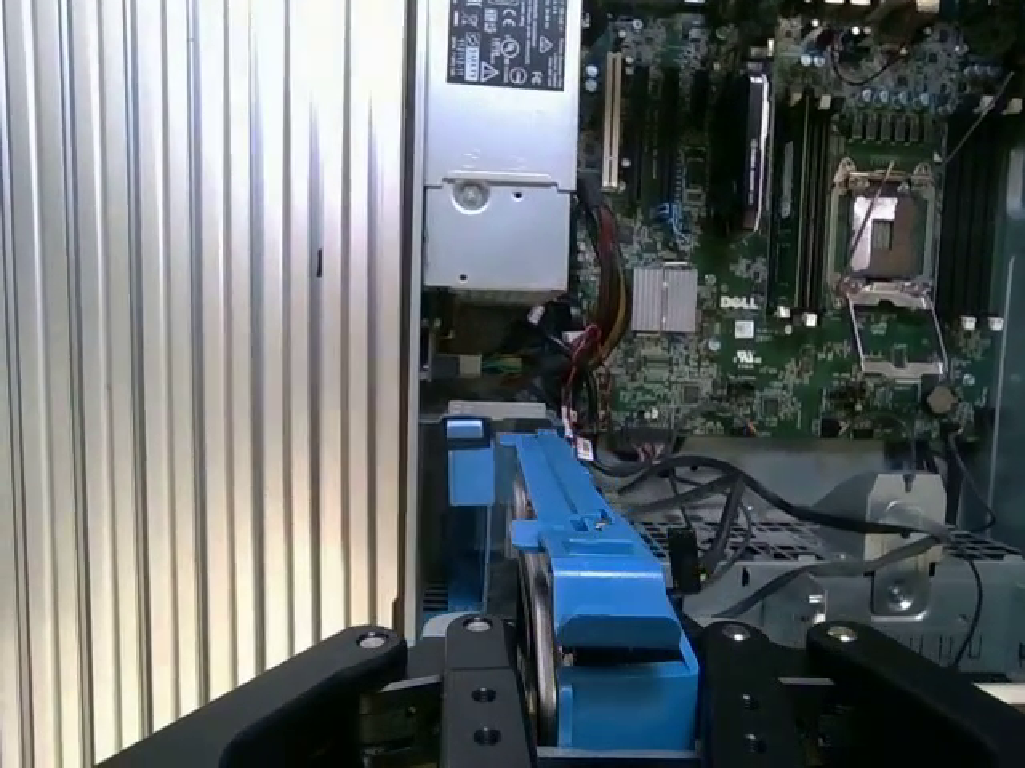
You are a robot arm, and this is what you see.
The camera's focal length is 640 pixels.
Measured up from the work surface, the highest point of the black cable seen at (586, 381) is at 6.2 cm.
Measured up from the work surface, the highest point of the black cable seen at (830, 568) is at 12.4 cm.
